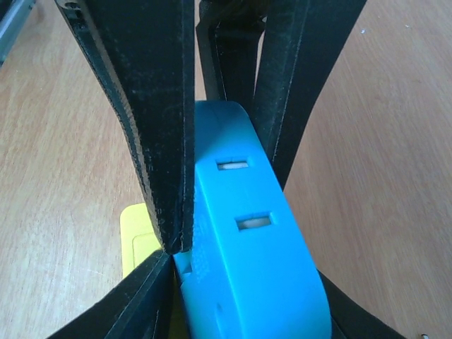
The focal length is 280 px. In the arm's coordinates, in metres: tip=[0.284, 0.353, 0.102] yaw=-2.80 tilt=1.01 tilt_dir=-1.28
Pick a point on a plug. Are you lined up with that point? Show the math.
Plug: pixel (237, 198)
Where the gripper would land if it went straight down: (225, 265)
Offset right in the picture: about -0.002 m
Offset up in the picture: about 0.002 m
Picture right, in the arm's axes = (cos(yaw), sin(yaw)) = (cos(-2.80), sin(-2.80)) = (-0.942, -0.335)
Picture up, in the arm's axes = (-sin(yaw), cos(yaw)) = (0.335, -0.942)
Move = offset right * picture right + offset up * picture up = -0.002 * (-0.942, -0.335) + 0.002 * (0.335, -0.942) = (0.003, -0.001) m
Goal = tip + move = (0.284, 0.353) + (0.003, -0.001) = (0.287, 0.352) m
Length of the move = sqrt(0.003^2 + (-0.001)^2) = 0.003 m
Lined up (within 0.02 m)? 0.003 < 0.02, so yes
